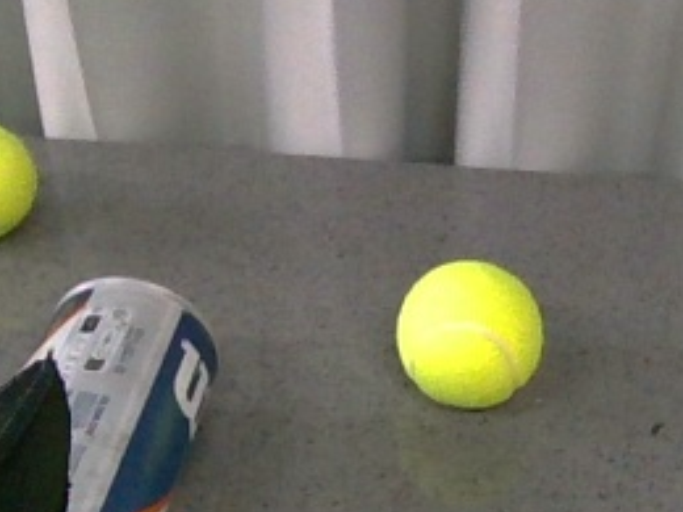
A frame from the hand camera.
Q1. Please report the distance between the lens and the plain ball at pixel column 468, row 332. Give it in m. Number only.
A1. 0.46

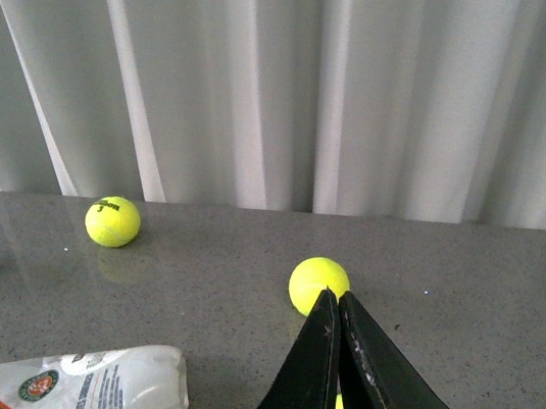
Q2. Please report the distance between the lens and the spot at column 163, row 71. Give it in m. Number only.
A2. 0.56

